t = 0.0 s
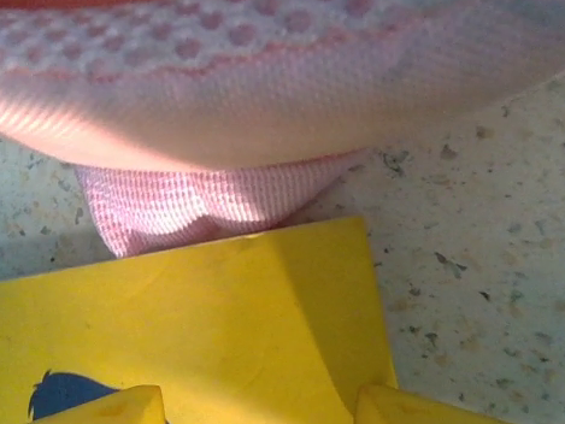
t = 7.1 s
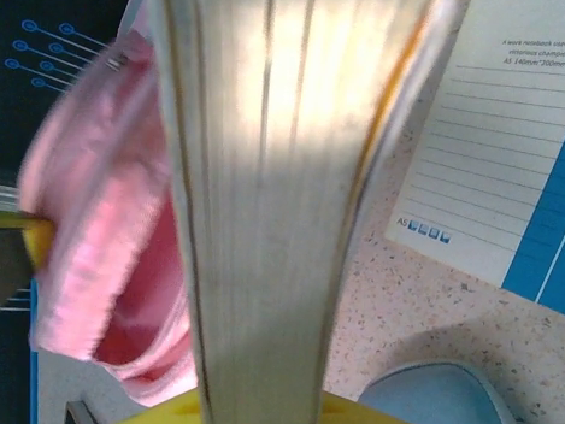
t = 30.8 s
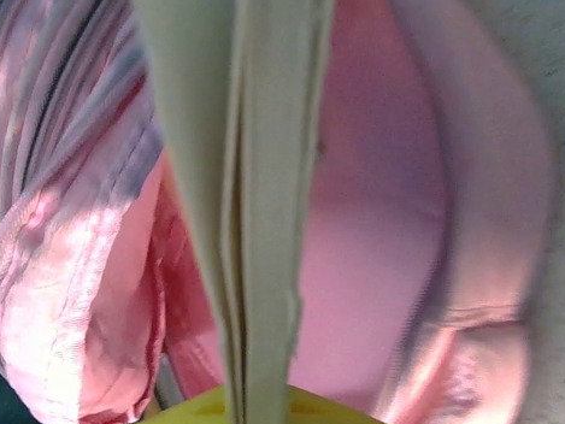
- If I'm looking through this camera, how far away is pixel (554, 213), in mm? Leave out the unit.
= 203
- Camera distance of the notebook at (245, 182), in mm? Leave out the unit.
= 54
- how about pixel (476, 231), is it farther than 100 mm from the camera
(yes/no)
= yes
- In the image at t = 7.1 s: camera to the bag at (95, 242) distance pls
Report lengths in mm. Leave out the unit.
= 269
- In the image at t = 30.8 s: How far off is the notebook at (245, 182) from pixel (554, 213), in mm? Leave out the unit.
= 189
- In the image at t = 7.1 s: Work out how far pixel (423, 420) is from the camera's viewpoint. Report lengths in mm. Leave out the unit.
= 220
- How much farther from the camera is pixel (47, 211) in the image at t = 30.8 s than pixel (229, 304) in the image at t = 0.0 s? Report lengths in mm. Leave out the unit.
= 43
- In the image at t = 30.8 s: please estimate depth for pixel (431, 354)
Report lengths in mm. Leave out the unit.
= 174
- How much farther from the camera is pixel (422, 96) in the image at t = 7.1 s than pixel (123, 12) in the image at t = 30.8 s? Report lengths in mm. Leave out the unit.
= 140
